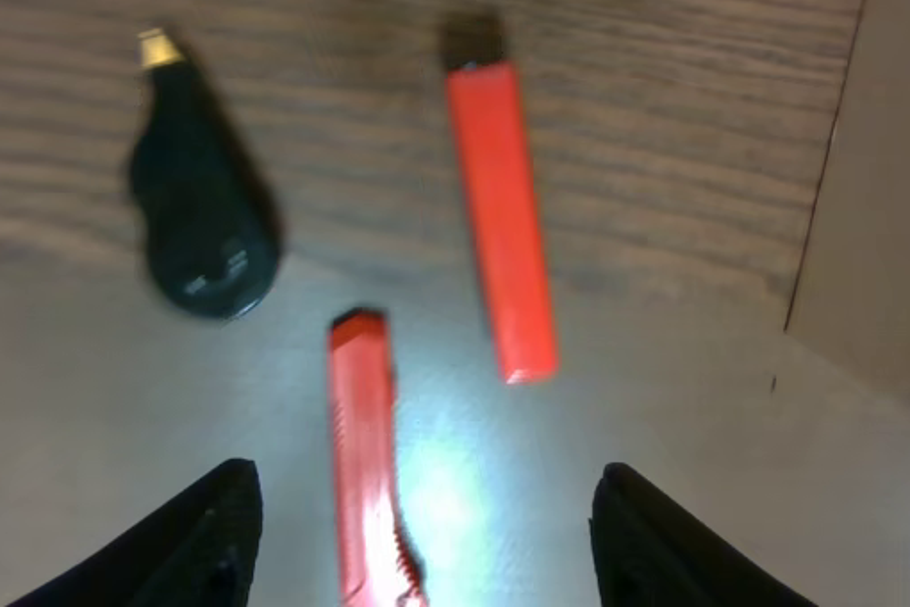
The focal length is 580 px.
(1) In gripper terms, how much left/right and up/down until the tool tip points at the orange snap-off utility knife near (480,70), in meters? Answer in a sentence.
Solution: Aiming the tool tip at the orange snap-off utility knife near (480,70) without moving forward requires 0.018 metres to the right and 0.053 metres up.
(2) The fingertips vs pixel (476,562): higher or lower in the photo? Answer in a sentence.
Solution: The fingertips are higher in the photo.
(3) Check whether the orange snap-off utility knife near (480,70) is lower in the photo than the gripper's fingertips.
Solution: No.
